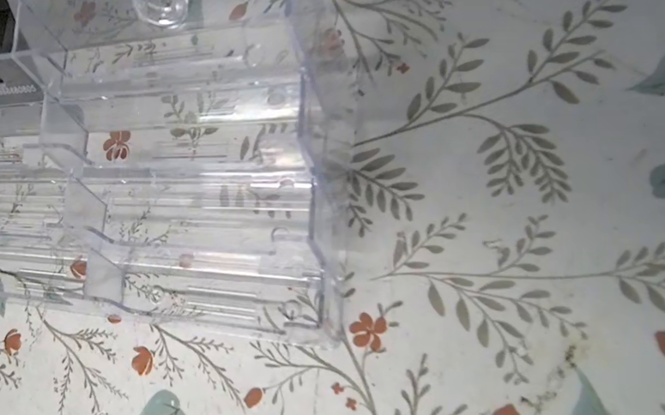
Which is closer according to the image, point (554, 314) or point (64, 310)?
point (554, 314)

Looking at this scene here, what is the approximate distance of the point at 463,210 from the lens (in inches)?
9.35

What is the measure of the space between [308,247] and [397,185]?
4.0 cm

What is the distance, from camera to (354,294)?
0.780 ft

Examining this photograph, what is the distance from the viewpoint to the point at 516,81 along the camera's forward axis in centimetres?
24.4

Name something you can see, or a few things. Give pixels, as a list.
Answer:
- clear acrylic organizer (184, 125)

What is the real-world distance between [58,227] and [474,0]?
0.207 meters

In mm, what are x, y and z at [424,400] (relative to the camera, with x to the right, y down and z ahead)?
(28, 63, 226)

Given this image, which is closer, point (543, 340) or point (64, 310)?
point (543, 340)

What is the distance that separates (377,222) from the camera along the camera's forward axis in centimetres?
24.2

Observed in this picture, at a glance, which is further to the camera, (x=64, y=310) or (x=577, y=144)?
(x=64, y=310)

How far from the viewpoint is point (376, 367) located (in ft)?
0.758

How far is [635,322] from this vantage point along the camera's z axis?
0.725ft

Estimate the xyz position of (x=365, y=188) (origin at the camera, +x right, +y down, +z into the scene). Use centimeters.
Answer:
(1.0, -0.7, 24.6)

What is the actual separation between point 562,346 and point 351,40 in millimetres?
132

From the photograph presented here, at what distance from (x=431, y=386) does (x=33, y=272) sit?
190 millimetres

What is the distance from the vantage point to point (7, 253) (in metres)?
0.276

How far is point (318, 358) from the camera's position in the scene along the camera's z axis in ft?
0.771
